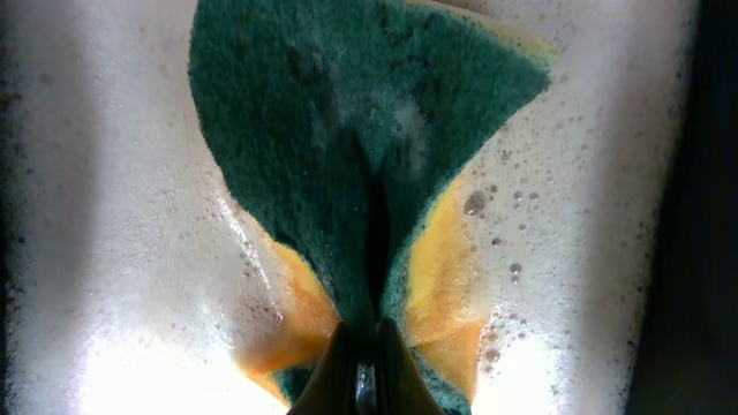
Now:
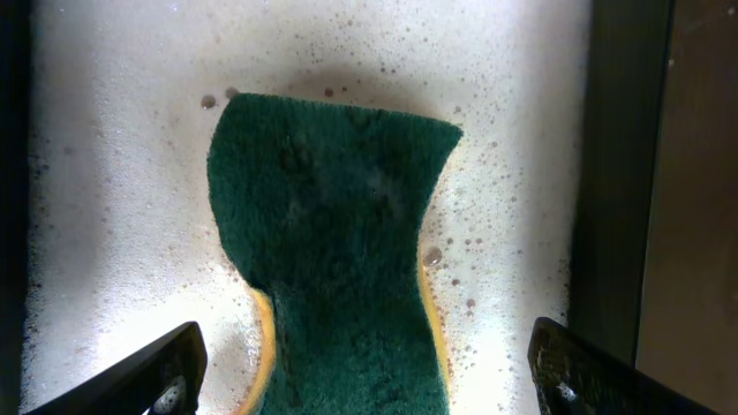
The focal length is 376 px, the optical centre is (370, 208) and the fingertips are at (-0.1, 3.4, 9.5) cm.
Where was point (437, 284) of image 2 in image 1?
[474, 238]
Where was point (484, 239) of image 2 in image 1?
[542, 193]
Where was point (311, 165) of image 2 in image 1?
[327, 76]
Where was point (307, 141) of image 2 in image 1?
[322, 43]
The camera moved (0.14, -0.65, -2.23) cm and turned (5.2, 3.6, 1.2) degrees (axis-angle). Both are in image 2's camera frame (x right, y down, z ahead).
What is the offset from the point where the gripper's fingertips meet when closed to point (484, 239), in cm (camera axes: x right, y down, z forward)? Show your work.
In image 1: (542, 193)
Lens distortion: small
Without the rotation = (542, 193) rotated by (-5.2, -3.6, -1.2) degrees = (514, 224)
Disparity in x = 514 - 484 = 30 px
Pixels from centre = 514 - 370 = 144 px
Depth = (focal length · move right - pixels from centre · move ahead) / disparity = (376 · 0.14 - 144 · (-2.23)) / 30 = (52.64 - (-321.12)) / 30 = 373.76 / 30 = 12.5 cm
Right of the camera = (x - centre x) · depth / focal length = (484 - 370) · 12.5 / 376 = 3.8 cm
Down from the camera = (y - centre y) · depth / focal length = (239 - 208) · 12.5 / 376 = 1.0 cm
From the fingertips = (right, down, depth) - fingertips = (3.8, 1.0, 12.5) - (-0.1, 3.4, 9.5) = (3.9, -2.4, 3.0) cm
Would closing now pinch that exact spot? no
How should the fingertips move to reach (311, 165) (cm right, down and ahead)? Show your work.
In image 1: (327, 76)
Lens distortion: small
Without the rotation = (327, 76) rotated by (-5.2, -3.6, -1.2) degrees = (302, 113)
Disparity in y = 113 - 165 = -52 px
Pixels from centre = 113 - 208 = -95 px
Depth = (focal length · move down - pixels from centre · move ahead) / disparity = (376 · (-0.65) - (-95) · (-2.23)) / (-52) = (-244.4 - 211.85) / (-52) = -456.25 / (-52) = 8.8 cm
Right of the camera = (x - centre x) · depth / focal length = (311 - 370) · 8.8 / 376 = -1.4 cm
Down from the camera = (y - centre y) · depth / focal length = (165 - 208) · 8.8 / 376 = -1.0 cm
From the fingertips = (right, down, depth) - fingertips = (-1.4, -1.0, 8.8) - (-0.1, 3.4, 9.5) = (-1.3, -4.4, -0.7) cm
Would closing now pinch that exact spot? no
